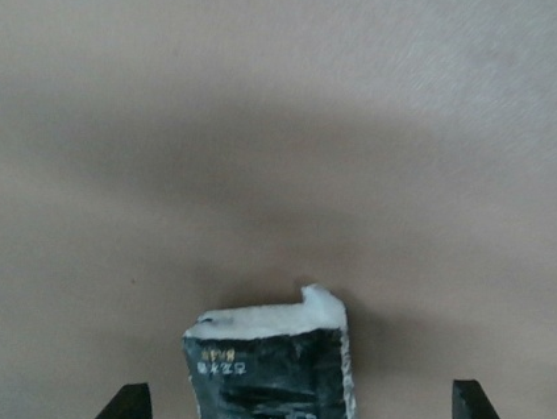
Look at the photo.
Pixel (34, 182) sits 194 mm from the camera.
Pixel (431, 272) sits 178 mm from the camera.
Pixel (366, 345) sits 188 mm from the camera.
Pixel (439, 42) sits 161 mm from the camera.
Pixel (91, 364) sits 208 mm from the camera.
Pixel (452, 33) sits 159 mm from the camera.
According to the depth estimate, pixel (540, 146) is 162 mm from the camera.
